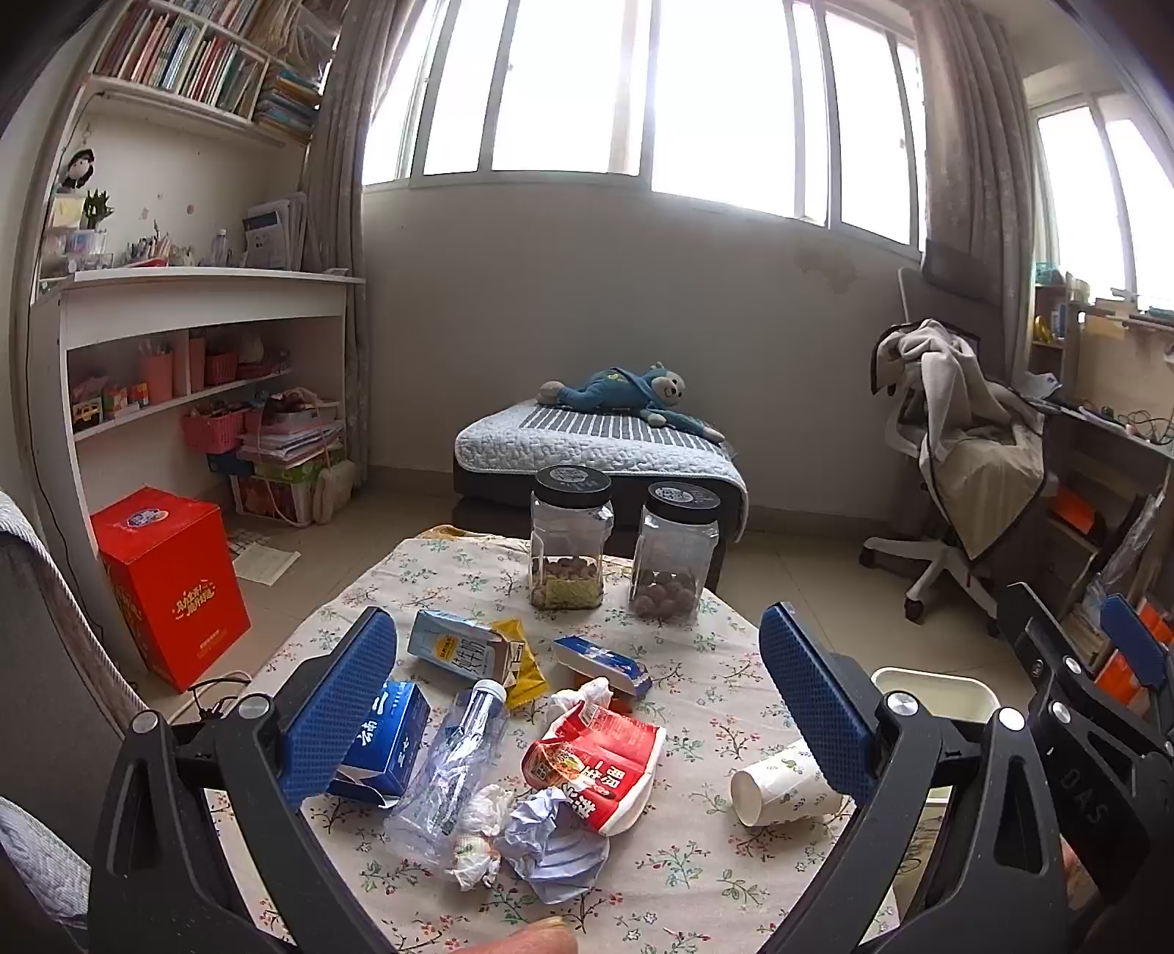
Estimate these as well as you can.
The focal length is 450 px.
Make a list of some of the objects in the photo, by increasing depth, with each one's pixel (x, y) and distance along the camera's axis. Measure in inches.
- crumpled paper: [543, 839]; 8.4 in
- crumpled paper: [476, 860]; 8.6 in
- clear plastic bottle: [424, 821]; 8.7 in
- blue box: [376, 769]; 10.1 in
- white paper cup: [789, 784]; 10.5 in
- red snack bag: [605, 760]; 12.1 in
- crumpled white tissue: [597, 691]; 15.1 in
- blue box: [624, 674]; 16.0 in
- yellow wrapper: [530, 684]; 16.0 in
- glass jar: [572, 512]; 20.2 in
- glass jar: [679, 536]; 20.3 in
- blue plush toy: [651, 394]; 43.7 in

